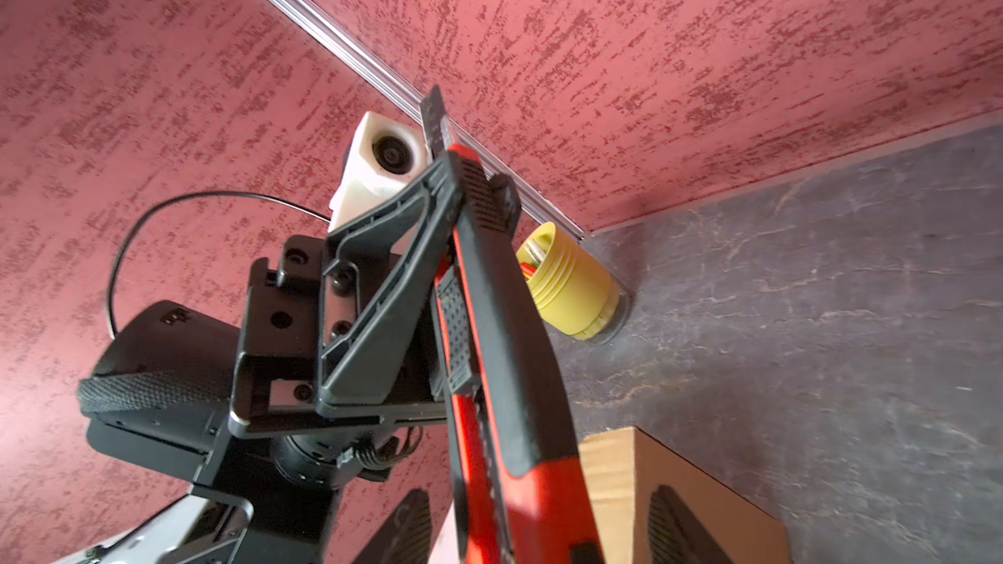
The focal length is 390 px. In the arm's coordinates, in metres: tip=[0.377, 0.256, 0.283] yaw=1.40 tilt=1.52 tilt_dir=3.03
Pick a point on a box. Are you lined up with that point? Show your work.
Box: at (612, 492)
Going straight down, the gripper lands at: (528, 511)
Offset right in the picture: about -0.053 m, after correcting for the viewing angle (in raw pixels, the point is right of the landing spot)
Offset up in the picture: about 0.071 m
Picture right, in the arm's axes = (cos(yaw), sin(yaw)) = (cos(1.40), sin(1.40)) = (0.170, 0.985)
Picture up, in the arm's axes = (-sin(yaw), cos(yaw)) = (-0.985, 0.170)
Move = offset right * picture right + offset up * picture up = -0.053 * (0.170, 0.985) + 0.071 * (-0.985, 0.170) = (-0.079, -0.040) m
New position = tip + move = (0.377, 0.256) + (-0.079, -0.040) = (0.298, 0.216) m
Distance to move = sqrt((-0.079)^2 + (-0.040)^2) = 0.089 m
Lined up (within 0.02 m)? 0.089 >= 0.02, so no
